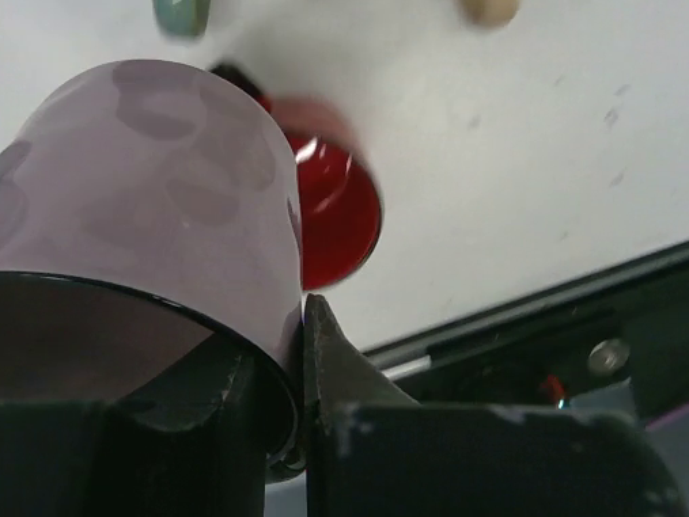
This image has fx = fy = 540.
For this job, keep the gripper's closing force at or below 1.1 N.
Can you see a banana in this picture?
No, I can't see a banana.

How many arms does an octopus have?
Eight arms

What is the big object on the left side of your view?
A pale pinkish-purple mug

how far past the surface at (132,342) is the surface at (421,183), depth-wise
Use cm.
20.5 cm

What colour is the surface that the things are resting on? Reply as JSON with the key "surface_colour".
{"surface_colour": "white"}

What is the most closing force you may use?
I may use at most 1.1 N of closing force.

What's the z-distance of the mauve mug near (146,194) from the camera in cm?
9.9 cm

What is the Euclidean distance between the mauve mug near (146,194) and the surface at (132,342) in cm?
5.9 cm

